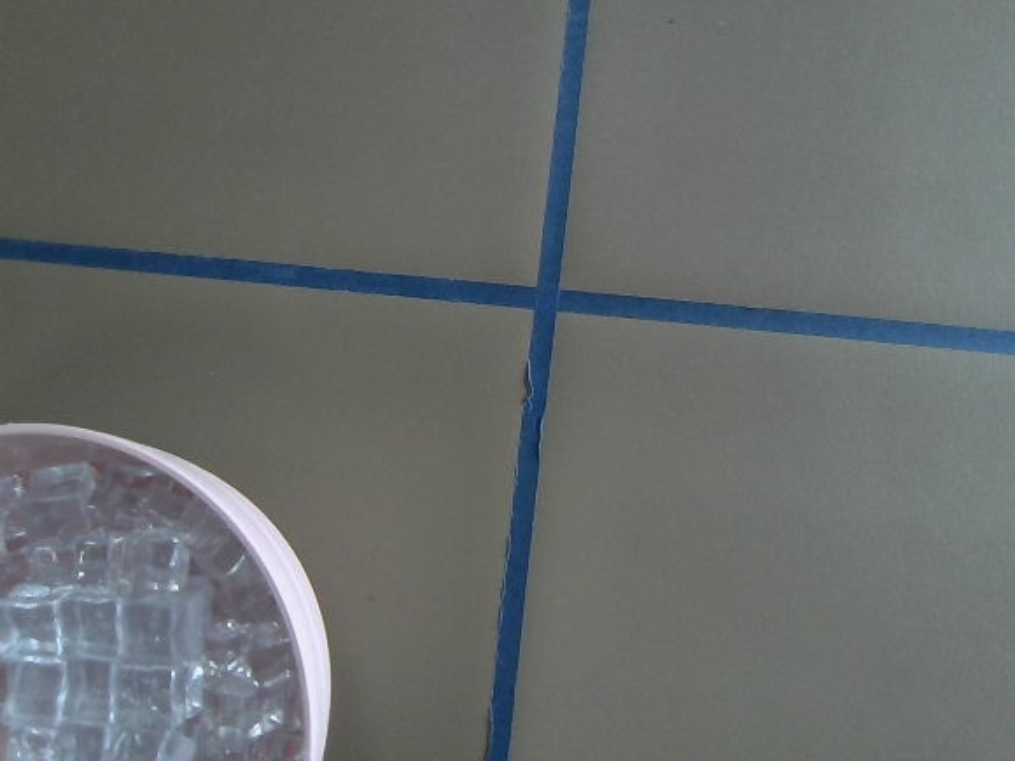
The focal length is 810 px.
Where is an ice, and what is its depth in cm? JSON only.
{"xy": [37, 681], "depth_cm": 30.3}
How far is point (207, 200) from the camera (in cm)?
37.8
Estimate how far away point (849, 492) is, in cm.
35.2
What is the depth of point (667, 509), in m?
0.356
